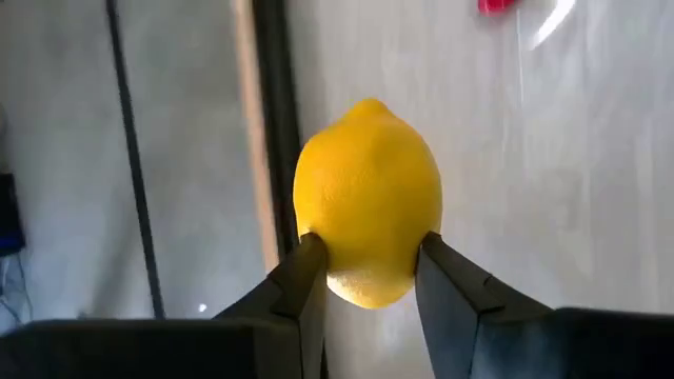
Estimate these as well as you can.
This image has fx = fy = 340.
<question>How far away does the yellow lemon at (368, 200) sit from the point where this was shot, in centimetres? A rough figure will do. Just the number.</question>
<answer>10</answer>
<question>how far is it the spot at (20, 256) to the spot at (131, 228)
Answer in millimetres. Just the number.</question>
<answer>1032</answer>
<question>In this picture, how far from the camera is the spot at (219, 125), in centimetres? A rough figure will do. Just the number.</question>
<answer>130</answer>
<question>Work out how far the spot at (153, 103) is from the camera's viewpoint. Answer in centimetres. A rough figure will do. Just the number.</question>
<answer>143</answer>
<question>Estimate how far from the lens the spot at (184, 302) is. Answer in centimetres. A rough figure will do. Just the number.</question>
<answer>152</answer>
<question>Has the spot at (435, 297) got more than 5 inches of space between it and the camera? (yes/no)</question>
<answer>no</answer>
